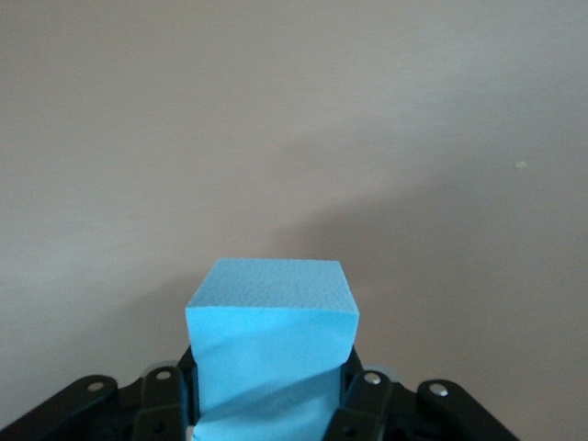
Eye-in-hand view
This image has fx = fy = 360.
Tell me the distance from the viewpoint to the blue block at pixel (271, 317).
The blue block at pixel (271, 317) sits about 12.0 centimeters away.
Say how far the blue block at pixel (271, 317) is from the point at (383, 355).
Roughly 20.4 centimeters in a straight line.
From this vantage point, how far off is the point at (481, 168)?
That's 29.1 centimeters.
